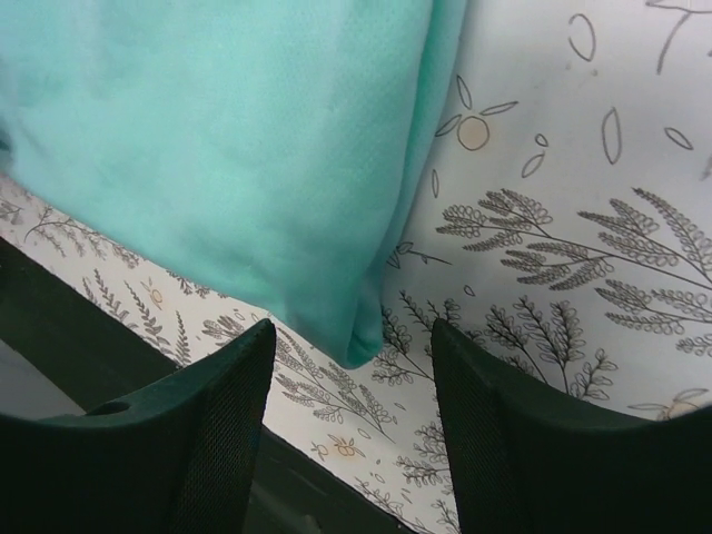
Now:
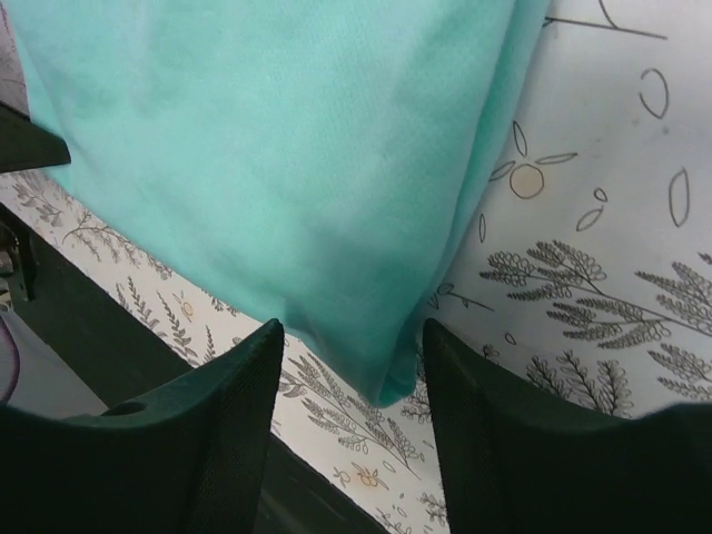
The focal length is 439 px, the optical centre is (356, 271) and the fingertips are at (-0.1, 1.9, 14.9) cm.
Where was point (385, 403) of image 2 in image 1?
[353, 364]
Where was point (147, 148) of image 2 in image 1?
[104, 128]
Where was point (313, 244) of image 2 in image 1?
[270, 205]
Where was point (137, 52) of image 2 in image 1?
[87, 31]
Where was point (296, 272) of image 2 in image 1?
[258, 236]
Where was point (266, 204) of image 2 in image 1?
[224, 171]
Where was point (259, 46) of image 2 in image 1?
[209, 13]
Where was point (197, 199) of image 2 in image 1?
[157, 175]
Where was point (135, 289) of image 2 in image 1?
[102, 282]
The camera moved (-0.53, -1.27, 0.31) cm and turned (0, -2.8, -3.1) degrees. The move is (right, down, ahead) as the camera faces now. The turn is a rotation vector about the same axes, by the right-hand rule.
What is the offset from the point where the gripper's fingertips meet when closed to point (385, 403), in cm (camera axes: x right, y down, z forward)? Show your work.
Same point in image 1: (353, 364)
Lens distortion: small
Corrected for the turn = (353, 364) rotated by (0, 2.8, 3.1) degrees = (369, 364)
Shift in y = 364 − 403 = -39 px
Pixels from centre = 364 − 271 = 93 px
Depth = (focal length × move down − pixels from centre × move ahead) / shift = (439 × (-1.27) − 93 × 0.31) / (-39) = (-557.53 − 28.83) / (-39) = -586.36 / (-39) = 15.0 cm
Right of the camera = (x − centre x) × depth / focal length = (385 − 356) × 15.0 / 439 = 1.0 cm
Down from the camera = (y − centre y) × depth / focal length = (403 − 271) × 15.0 / 439 = 4.5 cm
Offset = (right, down, depth) − fingertips = (1.0, 4.5, 15.0) − (-0.1, 1.9, 14.9) = (1.1, 2.6, 0.1) cm
If I closed now, would that point be between the fingertips? no
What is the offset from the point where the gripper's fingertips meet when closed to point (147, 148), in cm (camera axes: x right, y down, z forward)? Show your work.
Same point in image 1: (104, 128)
Lens distortion: small
Corrected for the turn = (104, 128) rotated by (0, 2.8, 3.1) degrees = (140, 119)
Shift in y = 119 − 148 = -29 px
Pixels from centre = 119 − 271 = -152 px
Depth = (focal length × move down − pixels from centre × move ahead) / shift = (439 × (-1.27) − (-152) × 0.31) / (-29) = (-557.53 − (-47.12)) / (-29) = -510.41 / (-29) = 17.6 cm
Right of the camera = (x − centre x) × depth / focal length = (147 − 356) × 17.6 / 439 = -8.4 cm
Down from the camera = (y − centre y) × depth / focal length = (148 − 271) × 17.6 / 439 = -4.9 cm
Offset = (right, down, depth) − fingertips = (-8.4, -4.9, 17.6) − (-0.1, 1.9, 14.9) = (-8.3, -6.8, 2.7) cm
If I closed now, would that point be between the fingertips? no
